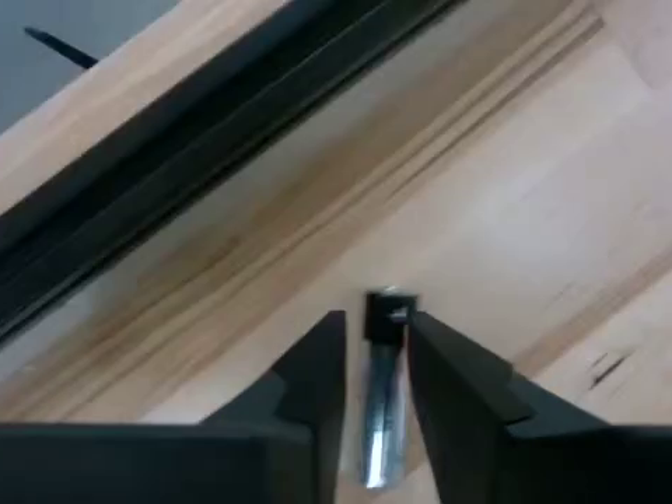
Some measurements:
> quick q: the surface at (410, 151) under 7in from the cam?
yes
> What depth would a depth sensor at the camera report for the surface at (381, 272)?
Around 4.9in.
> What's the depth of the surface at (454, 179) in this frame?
4.9in from the camera.
